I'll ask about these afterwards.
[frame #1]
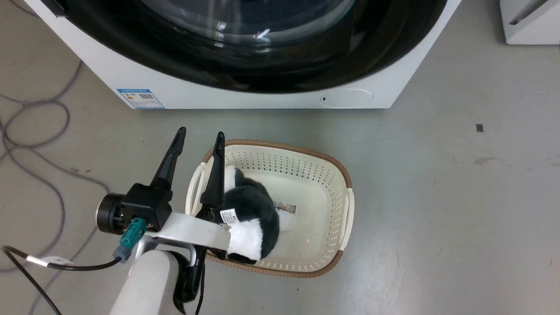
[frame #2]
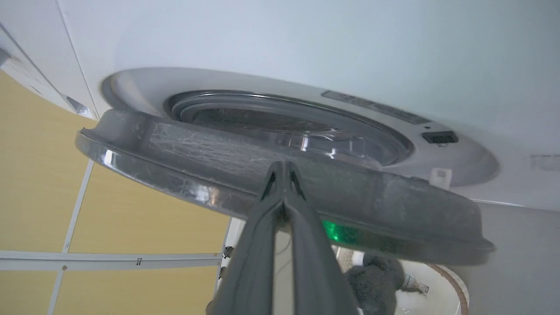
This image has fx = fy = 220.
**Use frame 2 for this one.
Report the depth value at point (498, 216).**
0.461 metres

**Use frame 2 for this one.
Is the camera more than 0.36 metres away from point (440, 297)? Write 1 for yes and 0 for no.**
1

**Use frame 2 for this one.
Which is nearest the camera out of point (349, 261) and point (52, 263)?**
point (349, 261)

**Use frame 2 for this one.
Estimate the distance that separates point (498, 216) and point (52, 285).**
1.419 metres

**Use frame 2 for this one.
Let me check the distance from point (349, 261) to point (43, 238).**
1.068 metres

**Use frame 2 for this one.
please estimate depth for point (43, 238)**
0.739 metres

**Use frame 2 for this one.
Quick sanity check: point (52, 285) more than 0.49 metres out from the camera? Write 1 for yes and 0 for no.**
1

